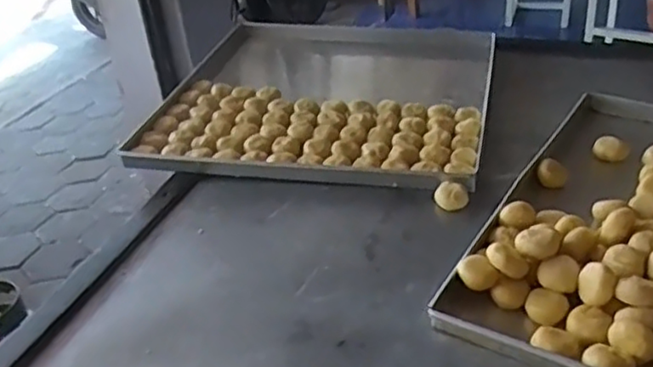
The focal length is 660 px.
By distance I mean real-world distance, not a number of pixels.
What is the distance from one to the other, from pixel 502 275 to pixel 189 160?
46.1 cm

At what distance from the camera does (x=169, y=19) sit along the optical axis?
1.744 m

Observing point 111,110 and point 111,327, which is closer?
point 111,327

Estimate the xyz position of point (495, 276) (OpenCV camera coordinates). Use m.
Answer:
(0.169, 0.093, 0.664)

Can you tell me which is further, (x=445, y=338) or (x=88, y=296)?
(x=88, y=296)

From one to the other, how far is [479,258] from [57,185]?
2.135m

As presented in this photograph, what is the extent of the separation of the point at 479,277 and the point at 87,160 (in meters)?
2.199

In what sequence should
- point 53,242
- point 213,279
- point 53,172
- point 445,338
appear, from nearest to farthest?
1. point 445,338
2. point 213,279
3. point 53,242
4. point 53,172

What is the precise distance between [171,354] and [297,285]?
0.147m

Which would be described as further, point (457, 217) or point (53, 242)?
point (53, 242)

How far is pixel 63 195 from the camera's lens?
7.910ft

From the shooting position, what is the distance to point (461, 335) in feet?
2.046

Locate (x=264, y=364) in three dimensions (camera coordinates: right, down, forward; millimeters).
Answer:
(-59, 171, 628)

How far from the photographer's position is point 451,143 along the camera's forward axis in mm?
898

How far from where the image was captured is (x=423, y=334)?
657 millimetres

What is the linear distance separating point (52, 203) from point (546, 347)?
211.8 cm

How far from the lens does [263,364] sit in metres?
0.627

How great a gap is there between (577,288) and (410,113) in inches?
16.01

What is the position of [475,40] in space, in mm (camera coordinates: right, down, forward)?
(269, -259, 1196)

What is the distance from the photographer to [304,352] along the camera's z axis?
639 millimetres

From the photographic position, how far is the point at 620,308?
605 millimetres

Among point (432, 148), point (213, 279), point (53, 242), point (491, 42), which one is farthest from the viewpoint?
point (53, 242)

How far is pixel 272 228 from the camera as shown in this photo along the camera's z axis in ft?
2.634
